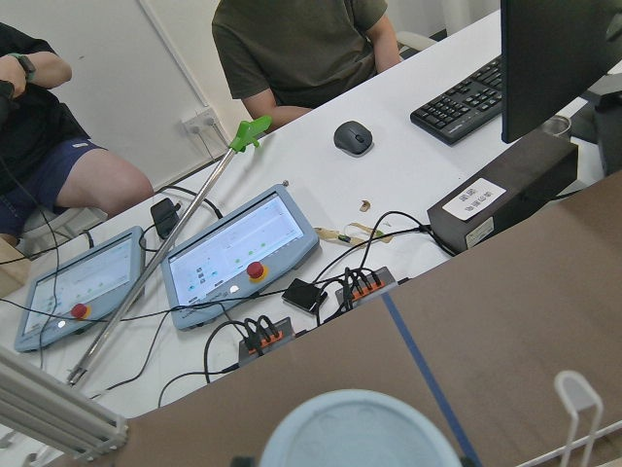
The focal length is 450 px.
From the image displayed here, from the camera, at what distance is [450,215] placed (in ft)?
2.181

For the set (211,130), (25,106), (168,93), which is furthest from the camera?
(211,130)

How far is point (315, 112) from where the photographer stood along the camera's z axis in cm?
114.5

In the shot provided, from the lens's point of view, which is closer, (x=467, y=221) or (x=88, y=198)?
(x=467, y=221)

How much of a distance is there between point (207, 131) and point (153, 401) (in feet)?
6.167

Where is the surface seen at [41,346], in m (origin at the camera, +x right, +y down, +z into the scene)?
(-0.543, 0.230, 0.898)

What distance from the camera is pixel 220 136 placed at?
2432mm

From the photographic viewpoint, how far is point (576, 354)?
17.41 inches

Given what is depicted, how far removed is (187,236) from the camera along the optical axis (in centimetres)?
98.1

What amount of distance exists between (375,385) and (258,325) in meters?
0.226

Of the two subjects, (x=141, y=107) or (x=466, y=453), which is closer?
(x=466, y=453)

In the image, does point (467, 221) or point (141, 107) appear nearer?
point (467, 221)

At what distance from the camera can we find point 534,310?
488 millimetres

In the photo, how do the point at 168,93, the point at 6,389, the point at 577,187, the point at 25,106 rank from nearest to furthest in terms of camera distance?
the point at 6,389 < the point at 577,187 < the point at 25,106 < the point at 168,93

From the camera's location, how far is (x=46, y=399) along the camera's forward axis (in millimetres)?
477

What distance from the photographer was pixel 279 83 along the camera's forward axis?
1327 mm

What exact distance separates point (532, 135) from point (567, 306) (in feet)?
1.108

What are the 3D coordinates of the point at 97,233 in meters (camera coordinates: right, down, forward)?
(-0.543, 0.005, 1.136)

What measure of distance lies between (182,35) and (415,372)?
2.036 metres

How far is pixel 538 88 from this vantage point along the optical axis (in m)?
0.580

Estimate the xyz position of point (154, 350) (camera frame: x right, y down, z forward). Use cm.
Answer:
(-28.1, 21.1, 79.9)

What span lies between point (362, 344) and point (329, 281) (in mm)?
138

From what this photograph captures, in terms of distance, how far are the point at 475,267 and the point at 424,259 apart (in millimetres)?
165
